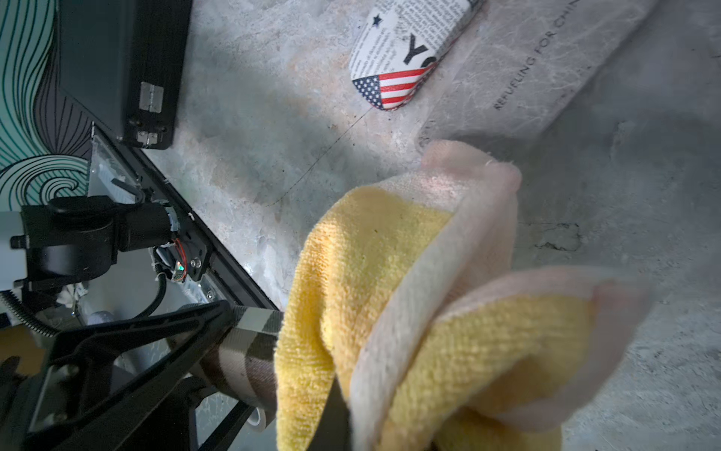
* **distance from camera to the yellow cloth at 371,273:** 7.8 cm
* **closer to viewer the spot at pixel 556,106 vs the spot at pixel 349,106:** the spot at pixel 556,106
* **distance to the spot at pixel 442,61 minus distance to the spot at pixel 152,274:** -26.1 cm
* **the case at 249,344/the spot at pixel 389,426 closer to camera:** the spot at pixel 389,426
